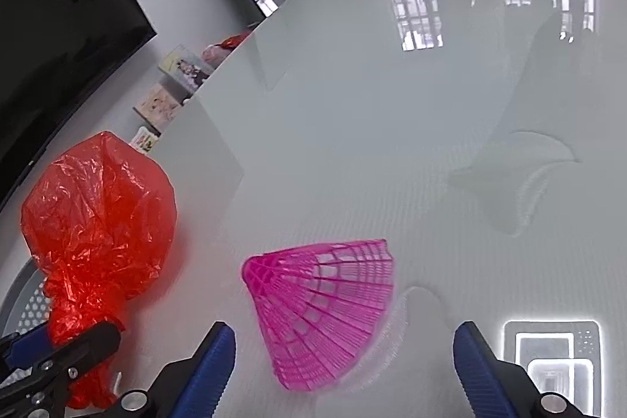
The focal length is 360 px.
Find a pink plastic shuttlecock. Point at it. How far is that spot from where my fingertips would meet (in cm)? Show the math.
Where the fingertips would meet: at (346, 342), depth ≈ 12.9 cm
Pink plastic shuttlecock: at (325, 313), depth ≈ 16.1 cm
Ahead = object depth - fingertip depth = 16.1 - 12.9 = 3.2 cm
Right of the fingertips ≈ -0.9 cm
Down from the fingertips ≈ -0.4 cm
Distance = √(ahead² + right² + down²) = √(3.2² + (-0.9)² + (-0.4)²) = 3.3 cm
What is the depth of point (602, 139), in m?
0.173
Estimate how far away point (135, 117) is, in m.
1.134
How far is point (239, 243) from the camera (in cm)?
20.9
